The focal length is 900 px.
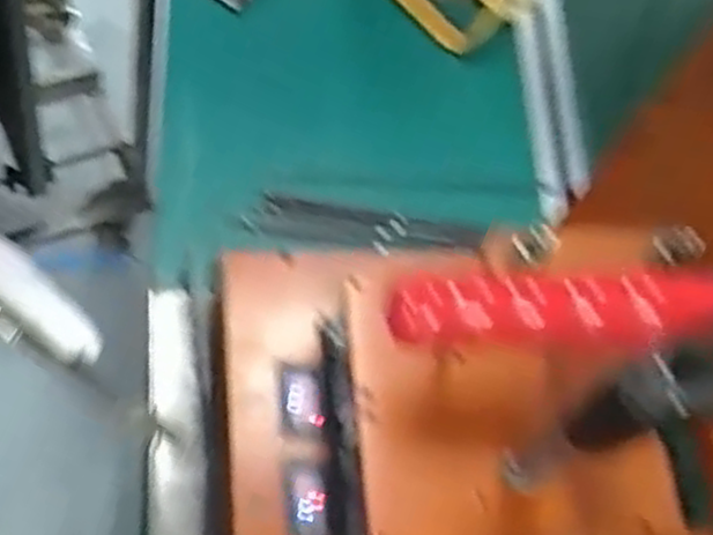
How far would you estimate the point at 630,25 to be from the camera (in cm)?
113.8

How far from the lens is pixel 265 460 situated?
1.670 feet

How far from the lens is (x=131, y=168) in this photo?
4.454 feet

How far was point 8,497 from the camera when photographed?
1.16 metres

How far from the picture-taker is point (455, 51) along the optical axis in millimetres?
773

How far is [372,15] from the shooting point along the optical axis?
77.9cm

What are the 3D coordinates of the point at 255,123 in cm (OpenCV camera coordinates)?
(-9.0, -12.4, 78.4)

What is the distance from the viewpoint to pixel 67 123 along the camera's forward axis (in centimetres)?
147.8

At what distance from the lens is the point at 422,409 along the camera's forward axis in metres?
0.49

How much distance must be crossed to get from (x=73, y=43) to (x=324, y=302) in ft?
3.62

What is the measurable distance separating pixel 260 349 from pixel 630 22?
771 mm

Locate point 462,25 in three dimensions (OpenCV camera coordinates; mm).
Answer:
(78, -191, 769)

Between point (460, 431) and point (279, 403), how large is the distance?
10.8 centimetres

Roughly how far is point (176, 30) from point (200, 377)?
0.35m

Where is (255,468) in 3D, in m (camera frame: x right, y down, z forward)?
(-0.058, 0.115, 0.505)

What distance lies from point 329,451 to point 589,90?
2.674 ft

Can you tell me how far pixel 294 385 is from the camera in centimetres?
53.3
